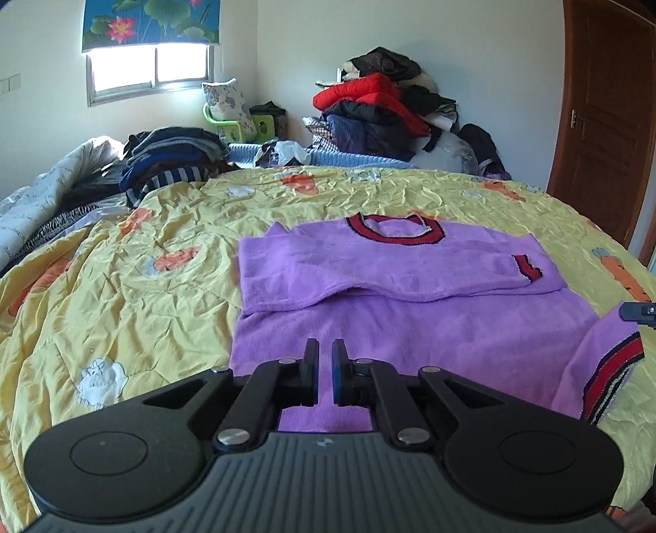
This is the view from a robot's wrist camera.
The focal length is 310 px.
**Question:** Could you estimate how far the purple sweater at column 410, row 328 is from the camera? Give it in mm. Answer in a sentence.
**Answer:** In camera coordinates, the purple sweater at column 410, row 328 has a depth of 312 mm.

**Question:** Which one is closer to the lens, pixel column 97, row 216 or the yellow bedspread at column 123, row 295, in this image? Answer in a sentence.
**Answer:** Pixel column 97, row 216 and the yellow bedspread at column 123, row 295 differ in depth, and the closer of them is the yellow bedspread at column 123, row 295.

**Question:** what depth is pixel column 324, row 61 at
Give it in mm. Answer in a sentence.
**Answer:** As far as I can tell, pixel column 324, row 61 is 2171 mm from the camera.

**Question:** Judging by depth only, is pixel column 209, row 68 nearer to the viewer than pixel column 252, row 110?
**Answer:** yes

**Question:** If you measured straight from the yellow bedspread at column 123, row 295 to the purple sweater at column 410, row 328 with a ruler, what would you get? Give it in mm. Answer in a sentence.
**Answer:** The vector from the yellow bedspread at column 123, row 295 to the purple sweater at column 410, row 328 has a length of 360 mm.

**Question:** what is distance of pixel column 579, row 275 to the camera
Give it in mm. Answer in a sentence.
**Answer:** The camera sees pixel column 579, row 275 at a depth of 409 mm.

